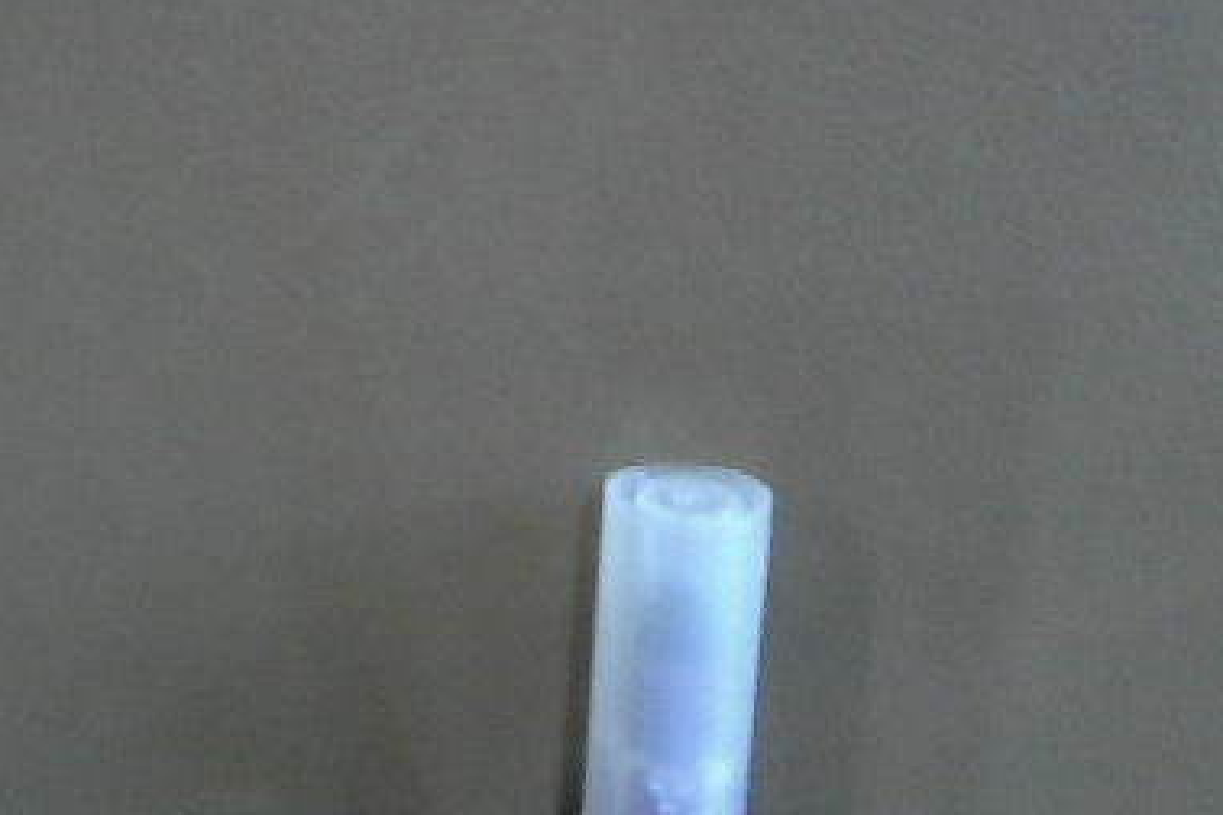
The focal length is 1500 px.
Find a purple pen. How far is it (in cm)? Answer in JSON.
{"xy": [677, 742], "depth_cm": 13.7}
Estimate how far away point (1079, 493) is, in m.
0.148
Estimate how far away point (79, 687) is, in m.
0.147
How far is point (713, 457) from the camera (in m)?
0.146
